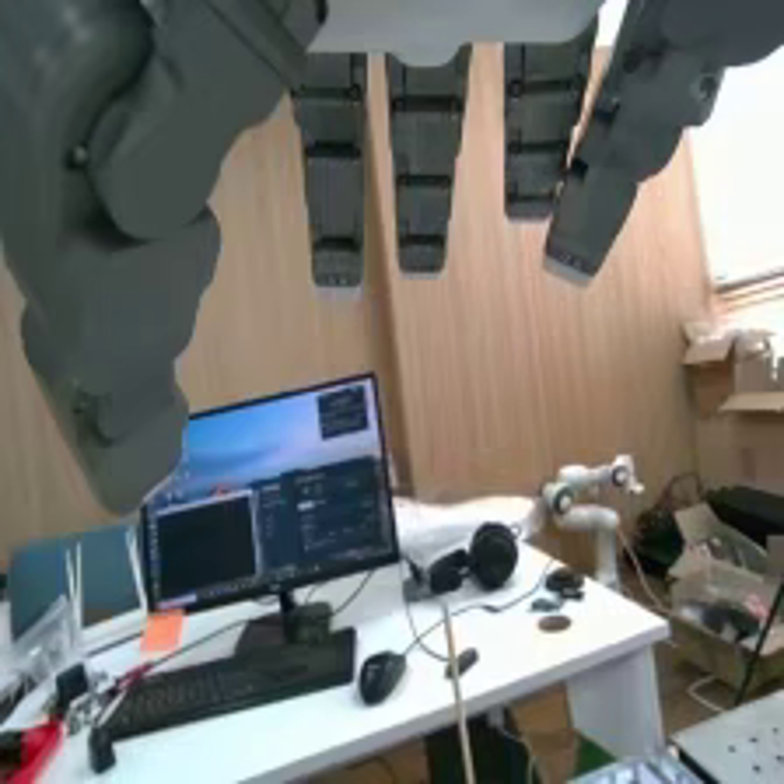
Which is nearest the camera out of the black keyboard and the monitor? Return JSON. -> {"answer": "black keyboard"}
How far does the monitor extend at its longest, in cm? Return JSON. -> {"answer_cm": 53.1}
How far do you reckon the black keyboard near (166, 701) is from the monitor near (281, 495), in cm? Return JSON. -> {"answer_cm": 35.9}
